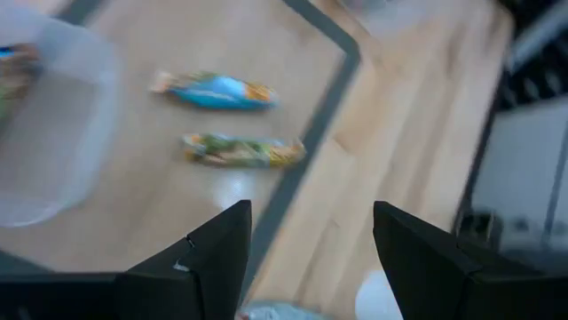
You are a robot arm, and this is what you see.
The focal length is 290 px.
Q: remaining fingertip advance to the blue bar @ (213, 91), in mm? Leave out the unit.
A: 201
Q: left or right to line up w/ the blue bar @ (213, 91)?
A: left
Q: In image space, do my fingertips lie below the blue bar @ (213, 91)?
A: yes
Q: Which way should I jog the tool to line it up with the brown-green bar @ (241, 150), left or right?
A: left
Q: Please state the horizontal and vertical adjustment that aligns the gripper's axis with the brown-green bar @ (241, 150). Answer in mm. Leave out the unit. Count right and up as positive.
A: [-57, -34]
